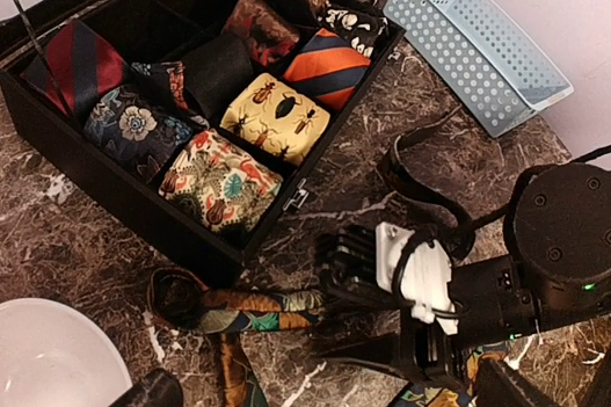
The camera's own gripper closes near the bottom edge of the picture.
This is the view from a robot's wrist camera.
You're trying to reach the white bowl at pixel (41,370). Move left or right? left
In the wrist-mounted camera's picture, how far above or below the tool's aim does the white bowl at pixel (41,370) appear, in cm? down by 10.4 cm
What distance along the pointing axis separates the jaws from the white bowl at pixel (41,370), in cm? 6.3 cm
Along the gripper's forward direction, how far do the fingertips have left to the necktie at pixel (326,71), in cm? 30.1 cm
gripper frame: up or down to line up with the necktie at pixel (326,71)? up
